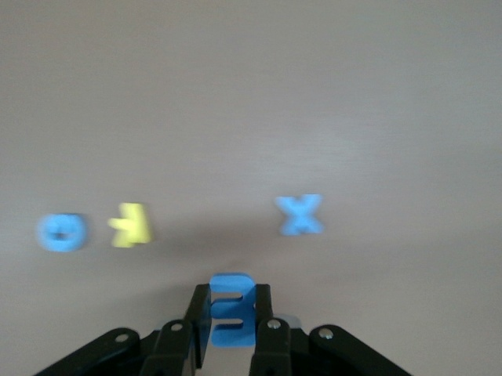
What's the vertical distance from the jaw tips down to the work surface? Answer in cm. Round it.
7
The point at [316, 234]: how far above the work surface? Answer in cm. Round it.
0
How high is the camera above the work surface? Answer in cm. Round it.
24
